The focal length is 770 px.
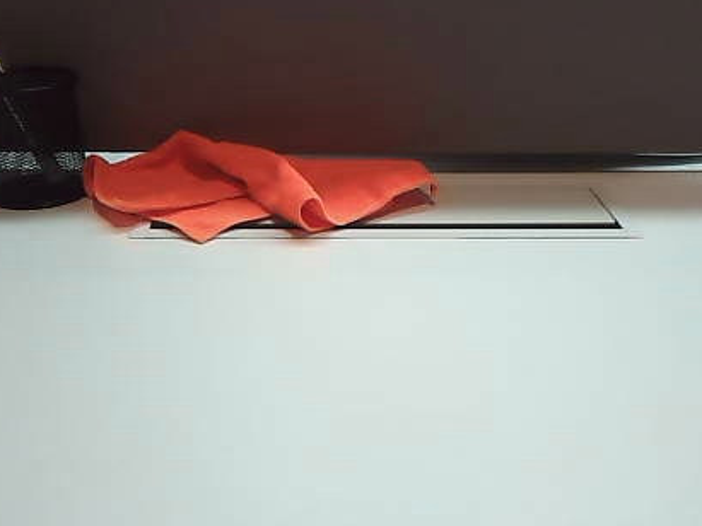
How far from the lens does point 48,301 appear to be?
50.8 centimetres

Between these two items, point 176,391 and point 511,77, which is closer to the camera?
point 176,391

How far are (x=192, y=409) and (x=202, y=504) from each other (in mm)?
72

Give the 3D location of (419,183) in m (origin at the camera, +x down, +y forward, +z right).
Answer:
(-0.066, 0.649, 0.057)

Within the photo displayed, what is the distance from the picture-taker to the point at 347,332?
0.470 metres

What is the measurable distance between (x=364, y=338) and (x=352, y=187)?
214 millimetres

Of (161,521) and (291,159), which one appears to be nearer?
(161,521)

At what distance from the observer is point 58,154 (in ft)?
2.157

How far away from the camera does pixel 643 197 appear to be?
26.68 inches

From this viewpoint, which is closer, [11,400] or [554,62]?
[11,400]

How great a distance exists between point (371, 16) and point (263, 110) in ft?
0.412

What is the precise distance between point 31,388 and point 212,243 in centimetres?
20.1

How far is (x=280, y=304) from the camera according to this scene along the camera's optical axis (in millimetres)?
502

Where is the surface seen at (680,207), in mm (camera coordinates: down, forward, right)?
(-47, 656, 280)

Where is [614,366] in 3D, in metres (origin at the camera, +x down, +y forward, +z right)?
(0.059, 0.435, 0.149)

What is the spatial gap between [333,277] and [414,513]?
9.11 inches

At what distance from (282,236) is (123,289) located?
13.1 cm

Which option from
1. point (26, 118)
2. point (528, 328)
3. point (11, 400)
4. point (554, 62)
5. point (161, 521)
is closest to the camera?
point (161, 521)

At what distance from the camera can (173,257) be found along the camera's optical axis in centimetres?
56.8

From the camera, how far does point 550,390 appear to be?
41.4 centimetres

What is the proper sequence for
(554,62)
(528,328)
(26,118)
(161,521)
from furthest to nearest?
1. (554,62)
2. (26,118)
3. (528,328)
4. (161,521)

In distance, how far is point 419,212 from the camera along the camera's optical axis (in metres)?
0.645

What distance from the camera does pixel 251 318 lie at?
0.486 meters
